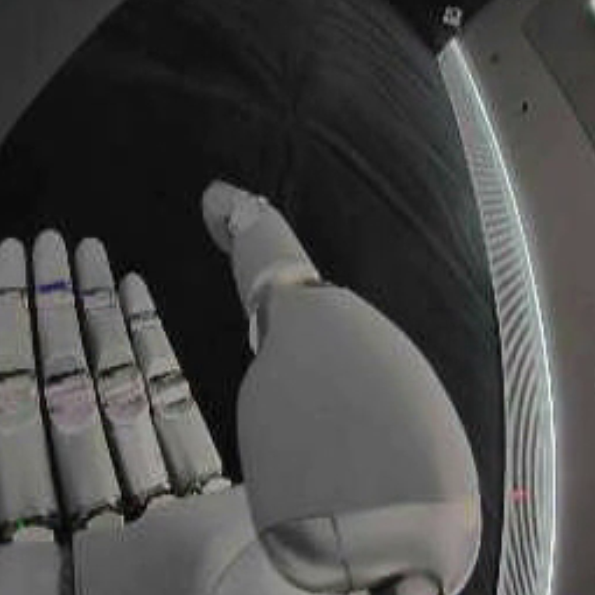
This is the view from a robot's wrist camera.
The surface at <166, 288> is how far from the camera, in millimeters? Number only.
530
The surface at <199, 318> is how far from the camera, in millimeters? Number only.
557
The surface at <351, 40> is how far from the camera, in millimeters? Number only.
1316
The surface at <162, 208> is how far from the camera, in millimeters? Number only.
559
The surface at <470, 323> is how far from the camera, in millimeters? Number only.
1290
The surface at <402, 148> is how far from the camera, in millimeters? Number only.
1288
